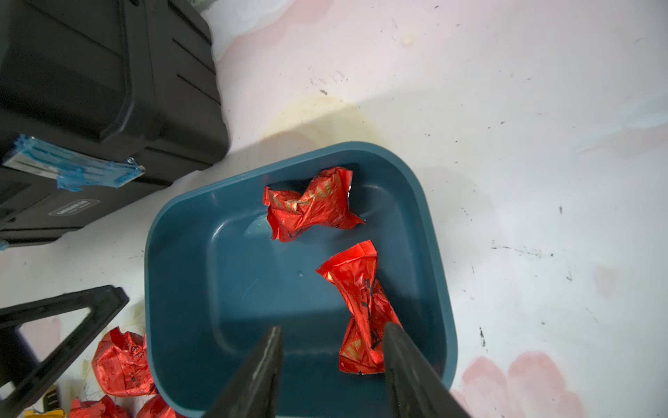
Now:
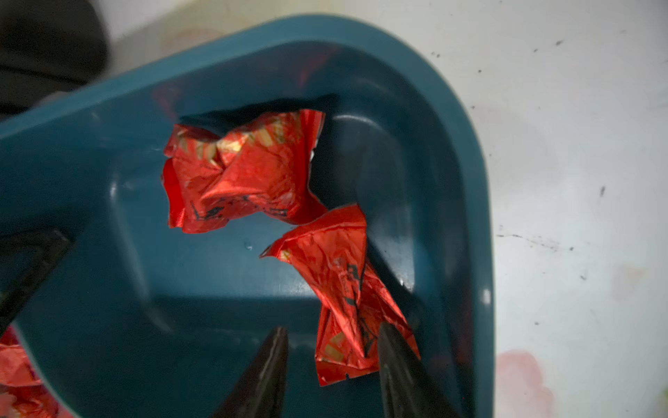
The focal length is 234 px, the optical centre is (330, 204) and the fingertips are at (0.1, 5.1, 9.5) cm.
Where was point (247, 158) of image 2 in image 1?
[314, 206]
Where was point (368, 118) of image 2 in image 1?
[382, 187]
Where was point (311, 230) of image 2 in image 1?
[344, 259]
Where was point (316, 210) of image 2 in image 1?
[355, 221]
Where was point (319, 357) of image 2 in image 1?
[342, 353]
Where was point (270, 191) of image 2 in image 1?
[329, 218]
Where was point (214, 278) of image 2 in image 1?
[273, 301]
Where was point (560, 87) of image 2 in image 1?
[509, 146]
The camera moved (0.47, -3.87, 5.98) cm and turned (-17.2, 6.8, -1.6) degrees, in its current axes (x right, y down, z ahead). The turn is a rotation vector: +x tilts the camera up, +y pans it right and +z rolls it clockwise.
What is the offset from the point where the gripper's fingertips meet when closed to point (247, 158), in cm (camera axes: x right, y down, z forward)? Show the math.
In image 1: (314, 206)
Lens distortion: small
Corrected for the turn = (314, 206) rotated by (17.2, -6.8, 1.6) degrees = (285, 132)
Disparity in x = 285 − 247 = 38 px
Pixels from centre = 285 − 330 = -45 px
Depth = (focal length × move right − pixels from centre × move ahead) ÷ disparity = (234 × 0.47 − (-45) × 5.98) ÷ 38 = (109.98 − (-269.1)) ÷ 38 = 379.08 ÷ 38 = 10.0 cm
Right of the camera ≈ -3.5 cm
Down from the camera ≈ -1.8 cm
From the fingertips = (right, down, depth) − fingertips = (-3.5, -1.8, 10.0) − (0.1, 5.1, 9.5) = (-3.6, -6.9, 0.5) cm
If I closed now, would that point be between the fingertips? no
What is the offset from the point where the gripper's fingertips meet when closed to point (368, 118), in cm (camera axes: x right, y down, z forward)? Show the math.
In image 1: (382, 187)
Lens distortion: small, but non-square pixels can throw off triangulation
Estimated depth ≈ 13.1 cm
Right of the camera ≈ 2.2 cm
Down from the camera ≈ -4.5 cm
From the fingertips = (right, down, depth) − fingertips = (2.2, -4.5, 13.1) − (0.1, 5.1, 9.5) = (2.1, -9.6, 3.6) cm
If I closed now, would that point be between the fingertips? no
